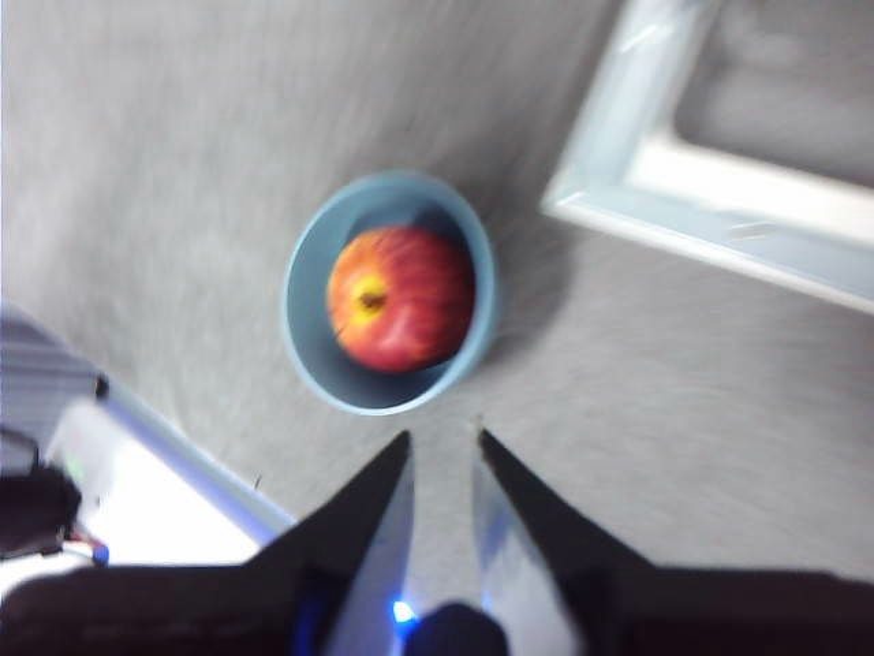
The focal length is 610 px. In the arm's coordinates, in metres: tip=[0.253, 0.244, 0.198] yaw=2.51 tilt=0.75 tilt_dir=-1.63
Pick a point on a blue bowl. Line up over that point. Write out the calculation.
Blue bowl: at (396, 197)
Going straight down, the gripper lands at: (618, 463)
Gap right in the picture ≈ -0.096 m
Gap up in the picture ≈ 0.134 m
Picture right, in the arm's axes = (cos(yaw), sin(yaw)) = (cos(2.51), sin(2.51)) = (-0.807, 0.590)
Picture up, in the arm's axes = (-sin(yaw), cos(yaw)) = (-0.590, -0.807)
Move = gap right * picture right + gap up * picture up = -0.096 * (-0.807, 0.590) + 0.134 * (-0.590, -0.807) = (-0.002, -0.165) m
New position = tip + move = (0.253, 0.244) + (-0.002, -0.165) = (0.251, 0.079) m
Distance to move = sqrt((-0.002)^2 + (-0.165)^2) = 0.165 m
Lined up already (within 0.02 m)? 0.165 >= 0.02, so no
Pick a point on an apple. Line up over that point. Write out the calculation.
Apple: at (402, 280)
Going straight down, the gripper lands at: (618, 463)
Gap right in the picture ≈ -0.083 m
Gap up in the picture ≈ 0.083 m
Picture right, in the arm's axes = (cos(yaw), sin(yaw)) = (cos(2.51), sin(2.51)) = (-0.807, 0.590)
Picture up, in the arm's axes = (-sin(yaw), cos(yaw)) = (-0.590, -0.807)
Move = gap right * picture right + gap up * picture up = -0.083 * (-0.807, 0.590) + 0.083 * (-0.590, -0.807) = (0.018, -0.116) m
New position = tip + move = (0.253, 0.244) + (0.018, -0.116) = (0.271, 0.128) m
Distance to move = sqrt(0.018^2 + (-0.116)^2) = 0.117 m
Lined up already (within 0.02 m)? 0.117 >= 0.02, so no
